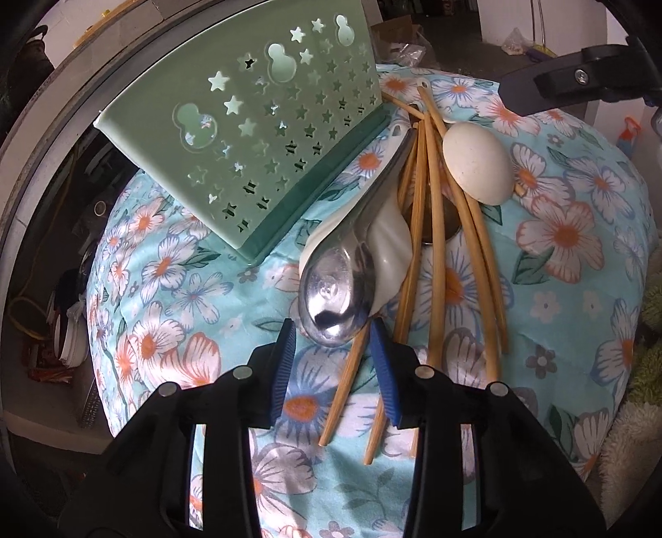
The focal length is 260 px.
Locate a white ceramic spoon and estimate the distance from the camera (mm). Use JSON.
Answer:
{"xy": [389, 256], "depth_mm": 124}

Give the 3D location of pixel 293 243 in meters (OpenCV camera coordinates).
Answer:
(-0.026, -0.013, 0.166)

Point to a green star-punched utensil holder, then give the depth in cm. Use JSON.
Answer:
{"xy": [265, 138], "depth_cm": 13.1}

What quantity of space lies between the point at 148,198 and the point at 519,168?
15.45 inches

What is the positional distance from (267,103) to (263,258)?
0.10 meters

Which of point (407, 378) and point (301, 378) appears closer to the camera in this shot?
point (407, 378)

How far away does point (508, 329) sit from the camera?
0.10 metres

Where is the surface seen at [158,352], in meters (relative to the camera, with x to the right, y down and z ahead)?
(-0.124, 0.064, 0.141)

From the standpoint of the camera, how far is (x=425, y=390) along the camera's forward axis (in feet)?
0.22

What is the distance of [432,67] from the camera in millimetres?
1039

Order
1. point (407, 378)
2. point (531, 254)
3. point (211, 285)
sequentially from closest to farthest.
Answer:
point (407, 378) → point (531, 254) → point (211, 285)

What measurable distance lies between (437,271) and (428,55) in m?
1.49

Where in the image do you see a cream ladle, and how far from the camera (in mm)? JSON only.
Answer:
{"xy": [476, 164], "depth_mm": 124}

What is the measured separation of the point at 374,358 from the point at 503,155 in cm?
14.3

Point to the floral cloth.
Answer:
(557,231)

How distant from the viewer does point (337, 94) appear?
0.497 feet

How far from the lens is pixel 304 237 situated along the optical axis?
0.16 meters

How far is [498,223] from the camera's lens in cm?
13.0

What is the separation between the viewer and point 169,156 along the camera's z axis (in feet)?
0.30

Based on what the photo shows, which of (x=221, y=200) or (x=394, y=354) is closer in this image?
(x=394, y=354)

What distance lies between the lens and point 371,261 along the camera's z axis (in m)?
0.12

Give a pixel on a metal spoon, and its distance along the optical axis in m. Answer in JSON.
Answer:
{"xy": [331, 299], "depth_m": 0.123}
